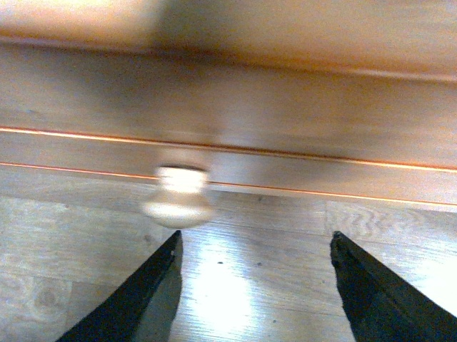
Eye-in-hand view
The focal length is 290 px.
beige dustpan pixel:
No beige dustpan in this image
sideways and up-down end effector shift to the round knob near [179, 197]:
Left: 24 millimetres and up: 16 millimetres
